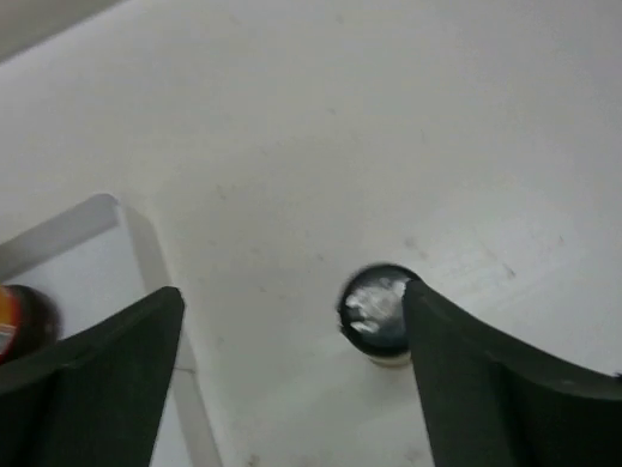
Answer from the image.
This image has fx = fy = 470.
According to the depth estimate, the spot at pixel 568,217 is 31cm from the camera.
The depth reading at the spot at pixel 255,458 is 29cm.
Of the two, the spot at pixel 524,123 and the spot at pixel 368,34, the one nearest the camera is the spot at pixel 524,123.
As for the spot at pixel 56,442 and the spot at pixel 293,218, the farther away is the spot at pixel 293,218.
